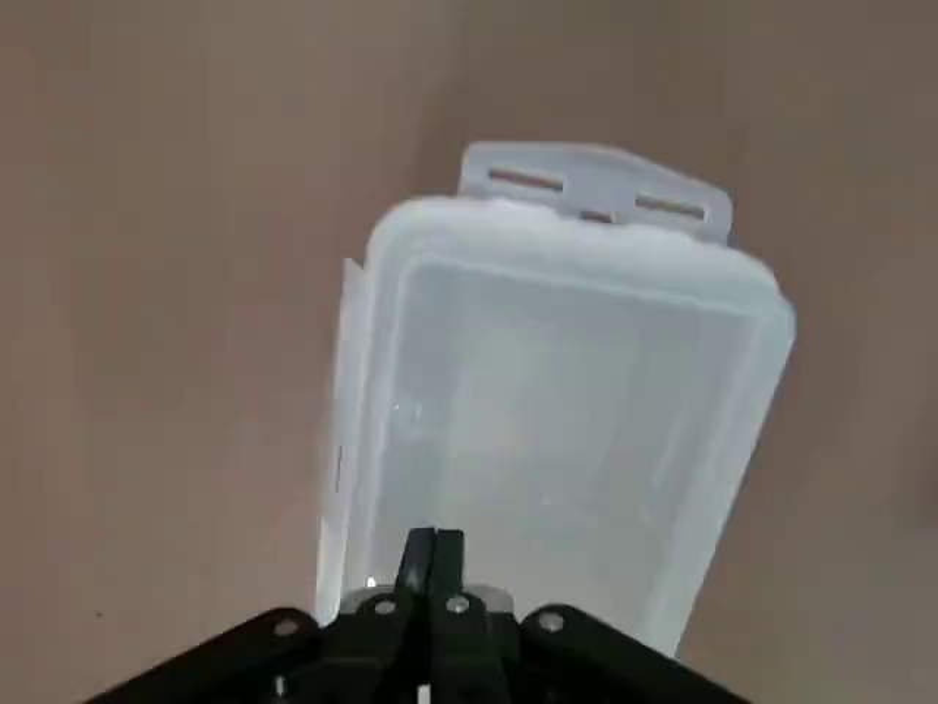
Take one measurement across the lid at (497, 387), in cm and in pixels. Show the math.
Real span ≈ 16.2 cm
Opposite edges: (336, 371), (764, 414)
Apparent span = √((764 - 336)² + (414 - 371)²) = 430 px
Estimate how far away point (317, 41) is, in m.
0.273
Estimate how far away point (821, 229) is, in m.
0.301
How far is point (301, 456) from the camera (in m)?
0.350
